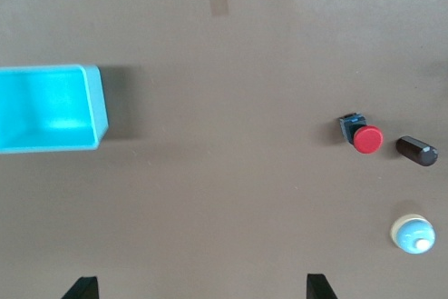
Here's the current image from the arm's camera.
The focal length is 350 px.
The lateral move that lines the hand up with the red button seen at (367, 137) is 194 millimeters right.
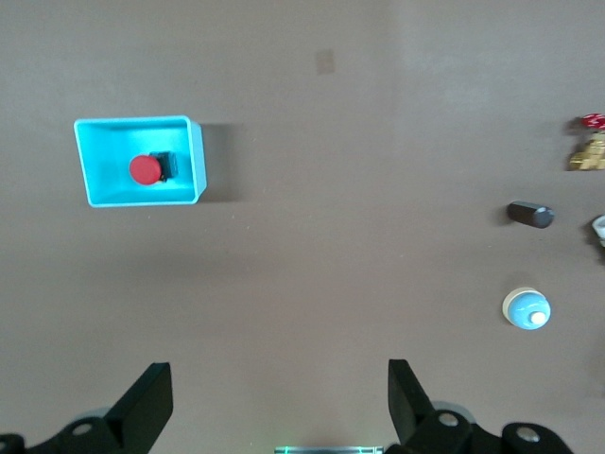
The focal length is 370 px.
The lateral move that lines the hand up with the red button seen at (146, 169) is 186 millimeters left.
